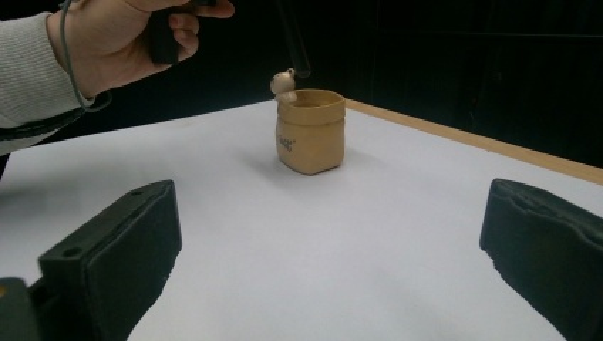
1. Would a hand coming straight in from the left edge of the frame pass the dark handle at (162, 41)'s horizontal position before reaching the cup's?
yes
2. Which way does the cup slide in the picture if it's pulled away from the dark handle, right or left?
right
3. If you spun the picture half a turn, which of the dark handle or the cup would sit lower in the frame?
the dark handle
